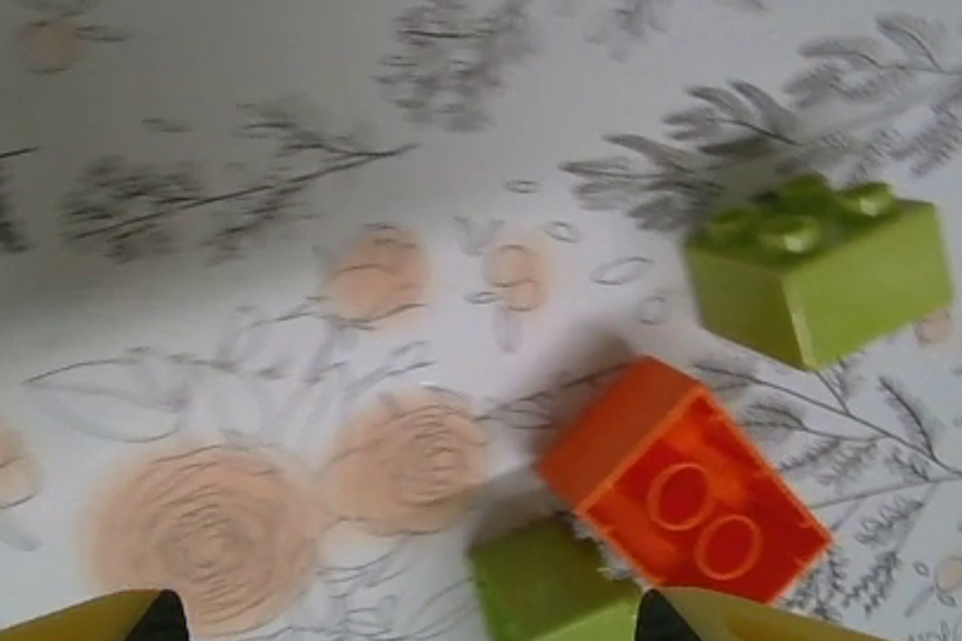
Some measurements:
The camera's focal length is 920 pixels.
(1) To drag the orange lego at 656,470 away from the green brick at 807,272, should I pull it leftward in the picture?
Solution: yes
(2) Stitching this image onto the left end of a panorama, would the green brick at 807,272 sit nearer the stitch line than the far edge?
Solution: yes
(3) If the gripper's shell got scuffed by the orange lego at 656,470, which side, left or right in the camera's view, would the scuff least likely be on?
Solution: left
